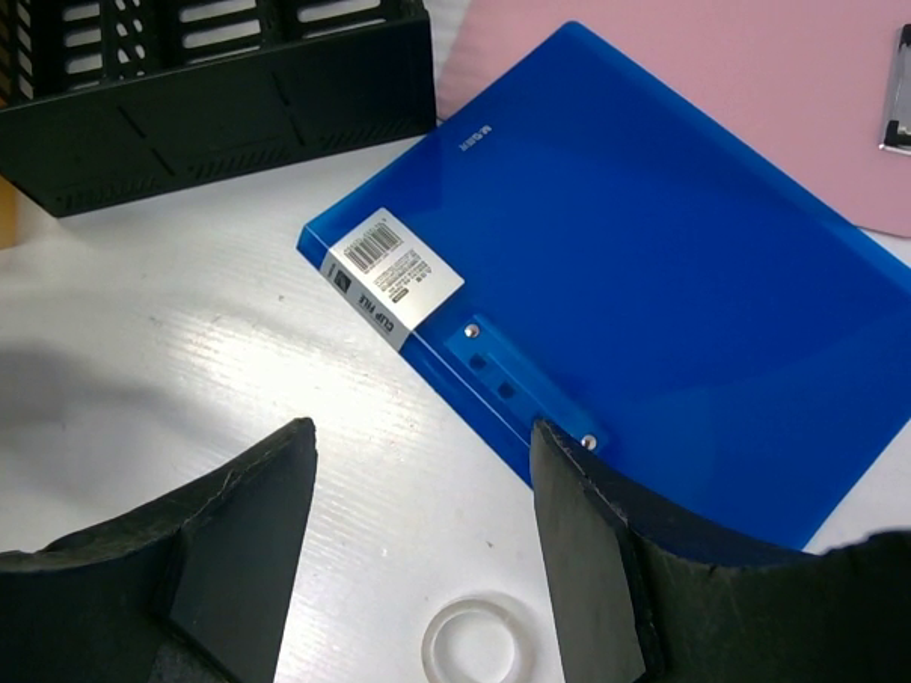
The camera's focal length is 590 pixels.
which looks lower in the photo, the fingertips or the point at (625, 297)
the fingertips
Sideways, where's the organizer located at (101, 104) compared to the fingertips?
left by 17.0 centimeters
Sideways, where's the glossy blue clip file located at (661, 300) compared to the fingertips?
right by 13.0 centimeters
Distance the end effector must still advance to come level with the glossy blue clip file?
about 16.2 centimeters
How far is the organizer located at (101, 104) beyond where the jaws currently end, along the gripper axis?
about 21.0 centimeters
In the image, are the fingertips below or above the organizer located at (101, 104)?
below
